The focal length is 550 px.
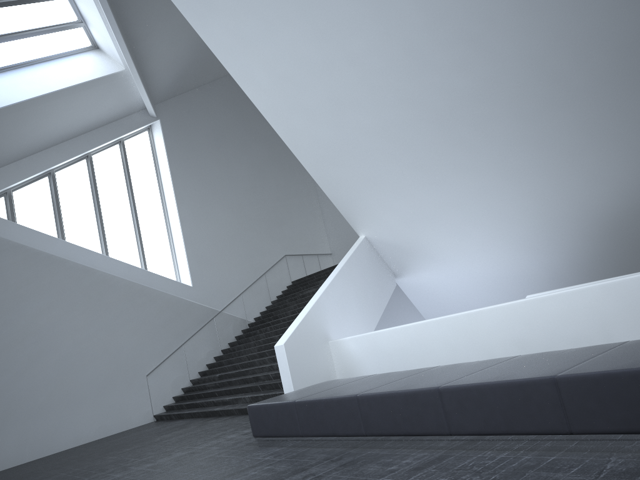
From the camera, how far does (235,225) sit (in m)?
20.5

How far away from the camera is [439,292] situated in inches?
672

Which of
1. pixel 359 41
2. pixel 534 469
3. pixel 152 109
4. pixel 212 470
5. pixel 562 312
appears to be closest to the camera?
pixel 534 469

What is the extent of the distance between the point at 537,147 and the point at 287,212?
14460mm

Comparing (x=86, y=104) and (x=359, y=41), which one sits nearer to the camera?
(x=359, y=41)

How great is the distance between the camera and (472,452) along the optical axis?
4.78 m

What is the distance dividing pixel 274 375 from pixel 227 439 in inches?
151

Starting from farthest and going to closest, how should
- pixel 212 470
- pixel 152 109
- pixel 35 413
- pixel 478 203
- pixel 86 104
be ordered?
pixel 152 109 > pixel 86 104 > pixel 35 413 > pixel 478 203 > pixel 212 470

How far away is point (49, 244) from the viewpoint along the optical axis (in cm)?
1444

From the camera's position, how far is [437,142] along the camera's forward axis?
10974mm

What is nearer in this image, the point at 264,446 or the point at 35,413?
the point at 264,446

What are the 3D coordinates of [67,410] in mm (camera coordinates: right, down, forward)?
(-6201, 4178, 13595)

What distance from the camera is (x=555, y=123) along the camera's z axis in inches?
363

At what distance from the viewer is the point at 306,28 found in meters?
9.88

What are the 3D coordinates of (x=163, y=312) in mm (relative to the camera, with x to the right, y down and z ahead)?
(-4733, 2182, 16755)

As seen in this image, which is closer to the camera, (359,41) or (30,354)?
(359,41)

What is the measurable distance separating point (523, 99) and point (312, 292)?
10689 mm

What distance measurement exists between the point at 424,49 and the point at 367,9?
1.13 metres

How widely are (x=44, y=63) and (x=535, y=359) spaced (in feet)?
45.9

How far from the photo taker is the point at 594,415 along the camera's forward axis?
400cm

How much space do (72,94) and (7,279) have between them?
498cm

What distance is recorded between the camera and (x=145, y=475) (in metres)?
7.37

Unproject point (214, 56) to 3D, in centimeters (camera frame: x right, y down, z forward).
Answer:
(-389, -673, 2033)
